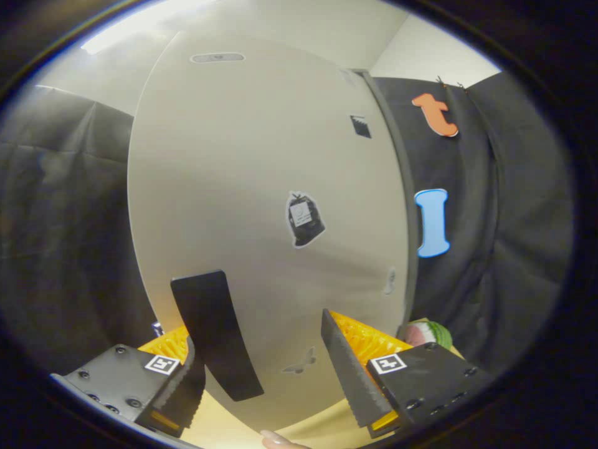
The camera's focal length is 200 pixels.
> What distance is the surface at (121, 259) from the camera at, in cm? Reply in plain English.
The scene depth at the surface at (121, 259) is 53.7 centimetres.
> What distance is the surface at (398, 360) from the camera at, in cm? Reply in plain English.
The scene depth at the surface at (398, 360) is 6.4 centimetres.
> What distance is the surface at (403, 124) from the camera at, in cm? Reply in plain English.
The scene depth at the surface at (403, 124) is 61.6 centimetres.
> What distance is the surface at (437, 171) from the camera at, in cm? Reply in plain English.
The scene depth at the surface at (437, 171) is 60.8 centimetres.
> What distance is the surface at (120, 292) from the camera at, in cm? Reply in plain English.
The scene depth at the surface at (120, 292) is 49.4 centimetres.
